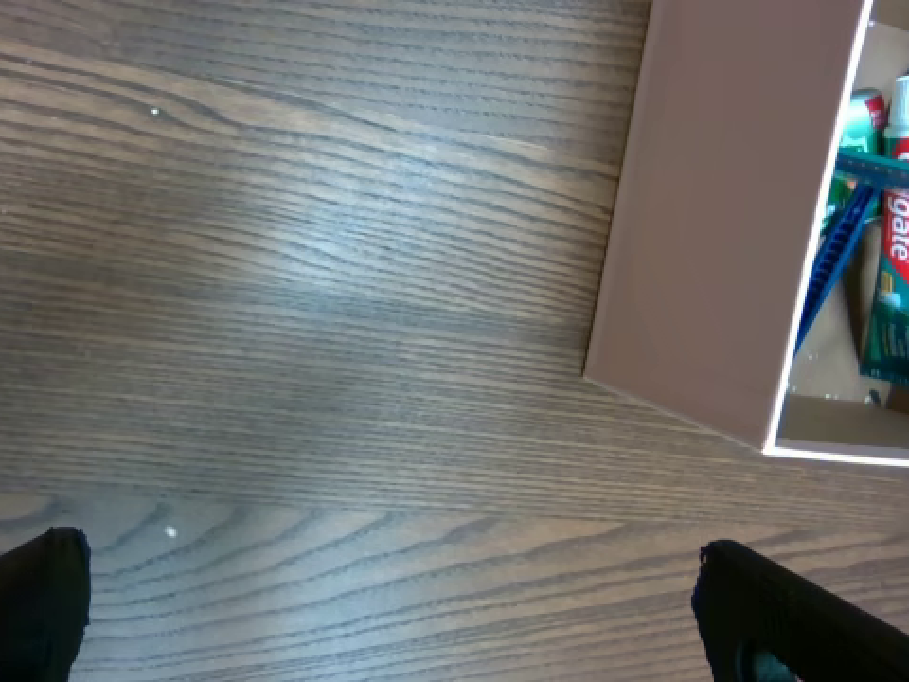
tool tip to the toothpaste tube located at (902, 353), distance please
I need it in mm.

roughly 312 mm

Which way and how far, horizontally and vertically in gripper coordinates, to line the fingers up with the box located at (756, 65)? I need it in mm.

right 117 mm; up 66 mm

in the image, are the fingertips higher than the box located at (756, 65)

no

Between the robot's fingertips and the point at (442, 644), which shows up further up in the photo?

the robot's fingertips

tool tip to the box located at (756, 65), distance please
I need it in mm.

roughly 200 mm

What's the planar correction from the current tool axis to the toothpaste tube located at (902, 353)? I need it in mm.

right 241 mm; down 60 mm

